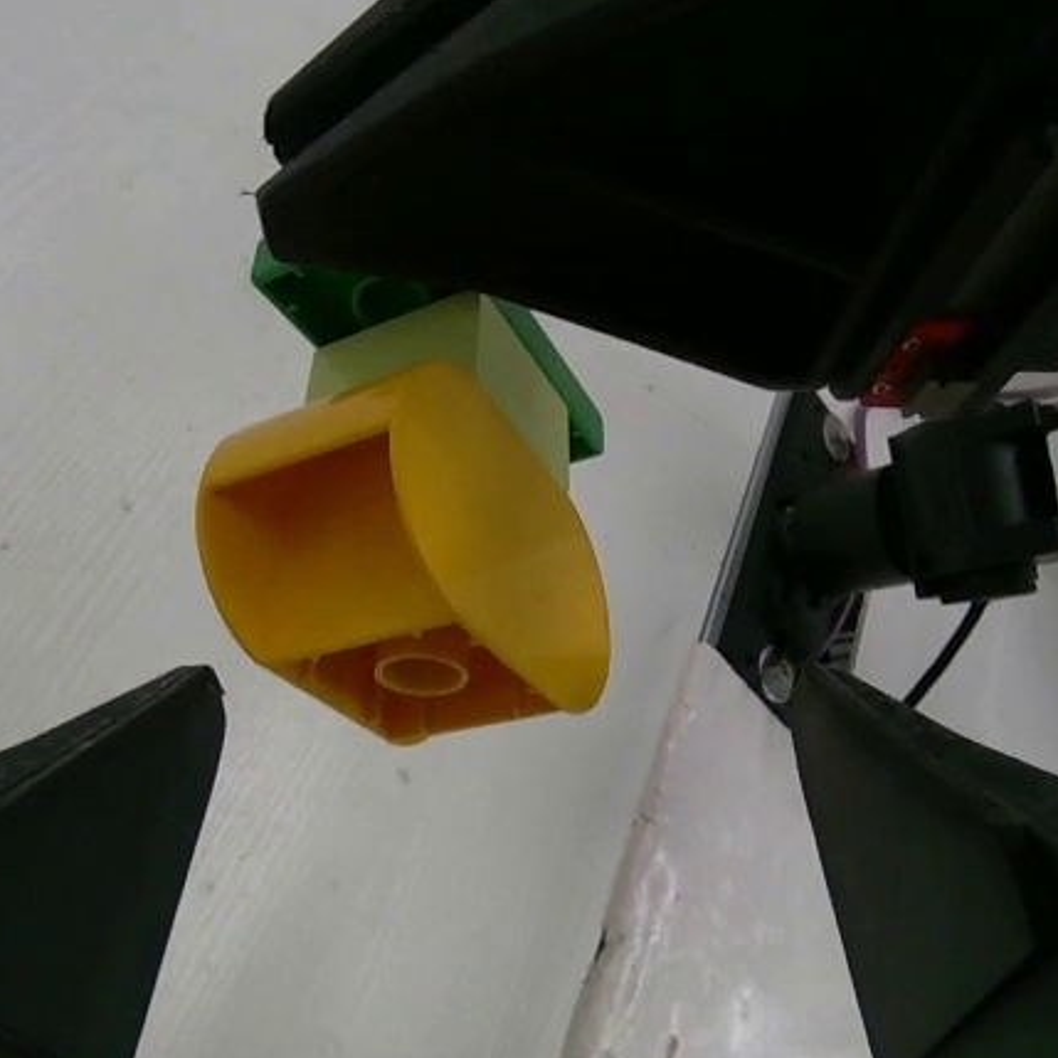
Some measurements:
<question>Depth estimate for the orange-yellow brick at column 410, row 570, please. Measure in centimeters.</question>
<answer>11 cm</answer>
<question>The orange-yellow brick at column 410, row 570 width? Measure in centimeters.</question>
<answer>5 cm</answer>
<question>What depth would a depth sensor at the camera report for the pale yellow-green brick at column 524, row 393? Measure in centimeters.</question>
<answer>14 cm</answer>
